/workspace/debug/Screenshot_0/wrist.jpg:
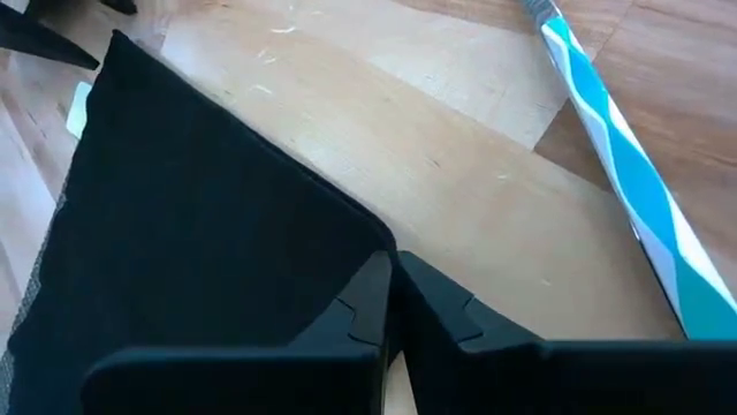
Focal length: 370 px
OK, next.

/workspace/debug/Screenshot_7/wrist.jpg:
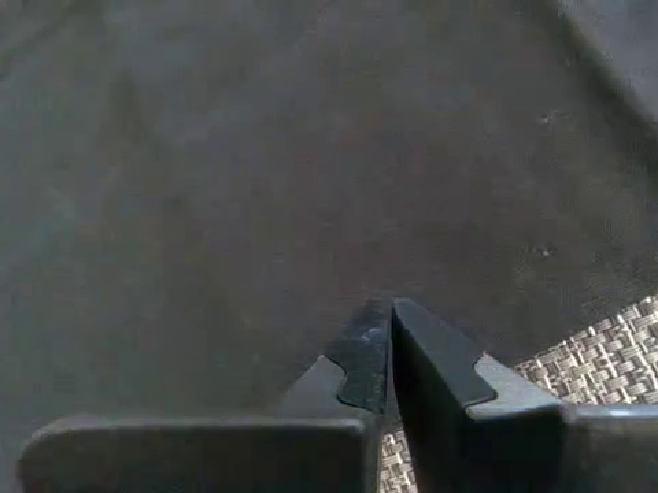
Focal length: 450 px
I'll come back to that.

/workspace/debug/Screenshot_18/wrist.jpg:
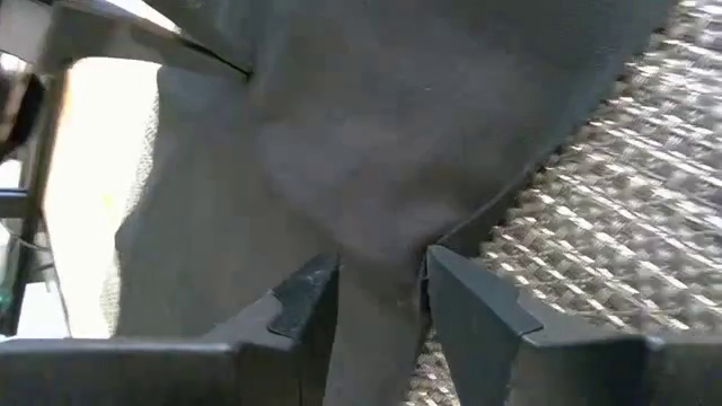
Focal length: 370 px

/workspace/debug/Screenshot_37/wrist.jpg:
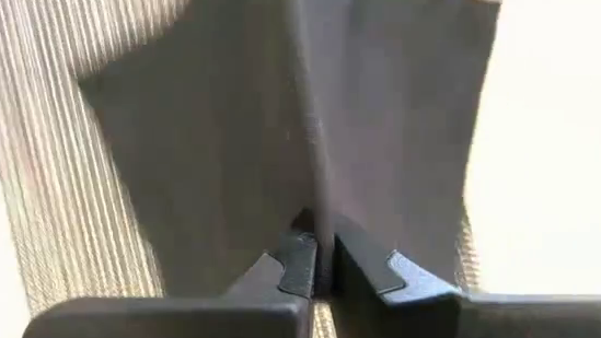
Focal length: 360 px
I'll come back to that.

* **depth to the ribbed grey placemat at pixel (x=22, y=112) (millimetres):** 290
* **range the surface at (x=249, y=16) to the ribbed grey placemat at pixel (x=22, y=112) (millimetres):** 204
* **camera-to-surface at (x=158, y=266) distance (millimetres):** 279
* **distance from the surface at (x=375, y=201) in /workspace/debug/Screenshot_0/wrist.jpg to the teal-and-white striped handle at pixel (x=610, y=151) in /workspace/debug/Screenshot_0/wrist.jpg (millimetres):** 66
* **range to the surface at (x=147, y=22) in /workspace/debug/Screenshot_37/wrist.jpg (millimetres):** 283
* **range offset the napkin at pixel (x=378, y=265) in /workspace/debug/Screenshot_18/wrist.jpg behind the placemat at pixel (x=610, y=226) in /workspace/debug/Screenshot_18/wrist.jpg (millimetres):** 42
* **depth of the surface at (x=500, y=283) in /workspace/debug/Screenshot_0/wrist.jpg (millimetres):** 100
